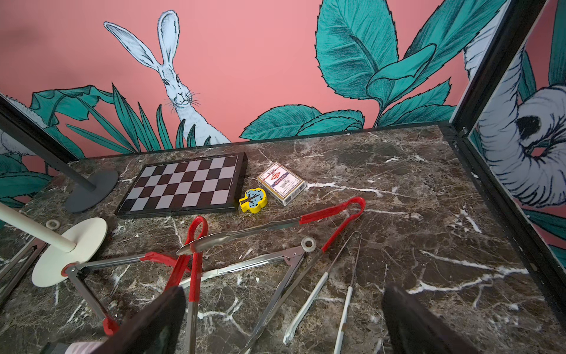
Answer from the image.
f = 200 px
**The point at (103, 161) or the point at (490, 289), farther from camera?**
the point at (103, 161)

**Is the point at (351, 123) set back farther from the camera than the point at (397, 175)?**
yes

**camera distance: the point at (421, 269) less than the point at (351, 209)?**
yes

